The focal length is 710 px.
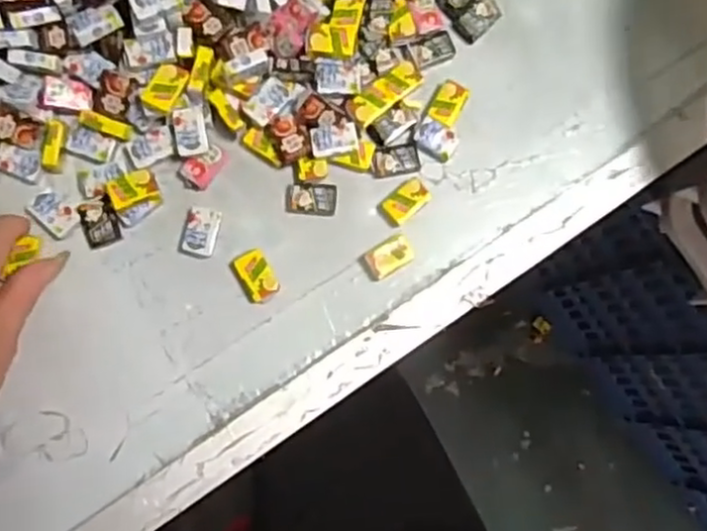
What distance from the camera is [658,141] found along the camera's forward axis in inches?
17.25

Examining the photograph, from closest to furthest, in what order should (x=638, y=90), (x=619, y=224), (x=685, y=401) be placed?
(x=638, y=90) < (x=619, y=224) < (x=685, y=401)

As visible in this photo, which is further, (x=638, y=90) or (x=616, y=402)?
(x=616, y=402)

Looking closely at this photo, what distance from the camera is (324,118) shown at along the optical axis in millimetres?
405

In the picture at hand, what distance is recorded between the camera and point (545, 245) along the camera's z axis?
41.6 centimetres

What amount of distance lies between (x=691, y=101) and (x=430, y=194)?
17.6 cm

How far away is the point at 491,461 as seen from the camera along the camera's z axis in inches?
41.08

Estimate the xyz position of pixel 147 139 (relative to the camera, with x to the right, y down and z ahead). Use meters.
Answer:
(-0.117, -0.072, 0.402)

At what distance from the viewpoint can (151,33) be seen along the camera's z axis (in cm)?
38.5

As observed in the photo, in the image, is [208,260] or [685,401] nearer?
[208,260]

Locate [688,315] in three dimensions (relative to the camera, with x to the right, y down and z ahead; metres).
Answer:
(0.368, 0.055, 0.779)

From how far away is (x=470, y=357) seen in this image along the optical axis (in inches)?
43.32

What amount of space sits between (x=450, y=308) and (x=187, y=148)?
17.3 centimetres

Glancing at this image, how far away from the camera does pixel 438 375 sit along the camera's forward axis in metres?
1.087

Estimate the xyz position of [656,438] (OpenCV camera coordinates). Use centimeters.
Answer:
(45.5, 26.0, 106.6)

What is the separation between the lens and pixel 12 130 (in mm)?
389

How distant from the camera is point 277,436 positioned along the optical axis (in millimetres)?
390

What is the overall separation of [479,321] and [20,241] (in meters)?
0.822

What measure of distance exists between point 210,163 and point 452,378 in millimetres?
762

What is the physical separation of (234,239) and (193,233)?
0.076 feet

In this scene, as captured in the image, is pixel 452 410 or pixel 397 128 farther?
pixel 452 410

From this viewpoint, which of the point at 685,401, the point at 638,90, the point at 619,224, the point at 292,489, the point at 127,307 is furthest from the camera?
the point at 685,401

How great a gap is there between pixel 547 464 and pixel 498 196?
30.81 inches
